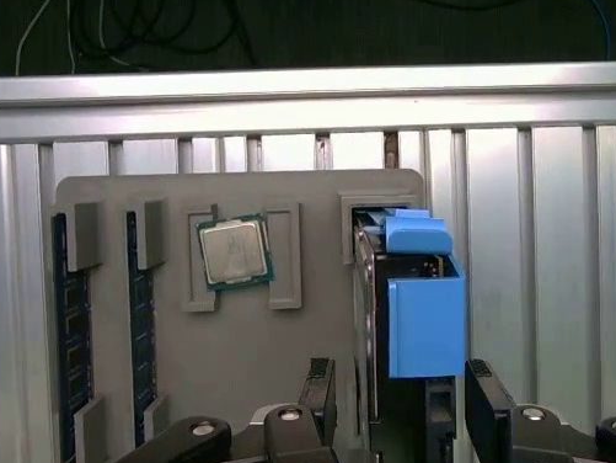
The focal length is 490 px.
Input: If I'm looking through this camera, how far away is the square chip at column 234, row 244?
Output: Roughly 26.4 centimeters from the viewpoint.
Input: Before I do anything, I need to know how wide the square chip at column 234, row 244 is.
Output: 3.6 centimeters wide.
